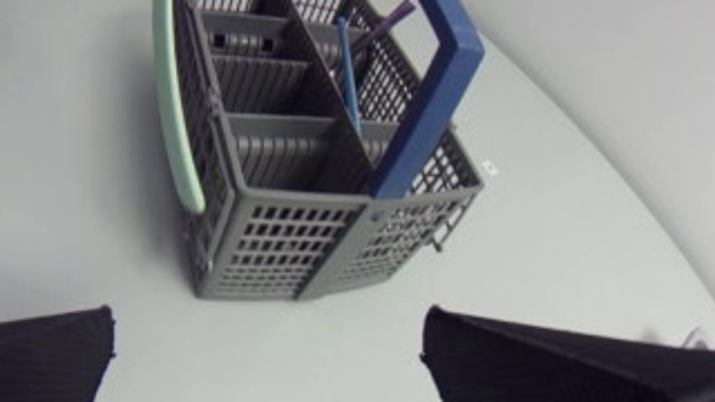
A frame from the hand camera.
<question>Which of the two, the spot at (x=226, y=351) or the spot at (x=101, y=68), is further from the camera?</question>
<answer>spot at (x=101, y=68)</answer>
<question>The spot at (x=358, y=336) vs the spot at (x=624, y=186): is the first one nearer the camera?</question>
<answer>yes</answer>
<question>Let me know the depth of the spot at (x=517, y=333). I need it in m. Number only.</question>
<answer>0.077</answer>
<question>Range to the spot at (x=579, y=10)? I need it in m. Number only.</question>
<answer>0.647</answer>
